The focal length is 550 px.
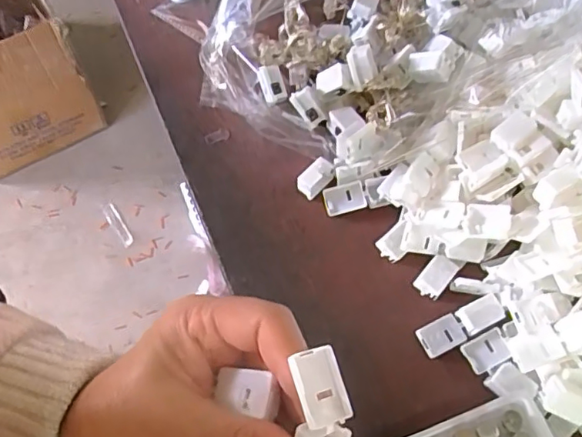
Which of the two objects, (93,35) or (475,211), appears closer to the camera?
(475,211)

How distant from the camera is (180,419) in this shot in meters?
0.215

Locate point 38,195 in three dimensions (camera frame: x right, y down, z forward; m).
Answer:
(-0.531, -0.049, 1.165)

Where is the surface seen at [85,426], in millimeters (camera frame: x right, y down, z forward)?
(-87, 88, 234)

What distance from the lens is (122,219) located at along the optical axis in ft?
3.782

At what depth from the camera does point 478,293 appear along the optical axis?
13.90 inches

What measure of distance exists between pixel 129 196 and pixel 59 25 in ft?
1.171

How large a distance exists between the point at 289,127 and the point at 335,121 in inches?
1.47

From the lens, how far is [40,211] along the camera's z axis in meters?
1.157

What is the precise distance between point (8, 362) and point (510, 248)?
0.973 ft

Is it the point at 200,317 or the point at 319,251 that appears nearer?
the point at 200,317

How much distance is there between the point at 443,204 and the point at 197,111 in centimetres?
18.8

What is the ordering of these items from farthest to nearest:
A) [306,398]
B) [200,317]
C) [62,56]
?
[62,56] → [200,317] → [306,398]

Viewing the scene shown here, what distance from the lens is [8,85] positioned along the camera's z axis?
3.301 ft

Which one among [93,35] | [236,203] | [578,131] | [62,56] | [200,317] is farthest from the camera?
[93,35]

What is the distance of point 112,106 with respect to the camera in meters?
1.283

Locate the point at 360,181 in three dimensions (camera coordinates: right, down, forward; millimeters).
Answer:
(48, -26, 385)

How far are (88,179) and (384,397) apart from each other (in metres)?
1.003

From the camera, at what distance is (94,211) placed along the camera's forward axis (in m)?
1.160

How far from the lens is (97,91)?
1.302 meters

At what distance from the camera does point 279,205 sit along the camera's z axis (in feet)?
1.266

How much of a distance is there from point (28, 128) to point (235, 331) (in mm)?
1034

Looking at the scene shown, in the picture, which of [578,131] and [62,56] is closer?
[578,131]
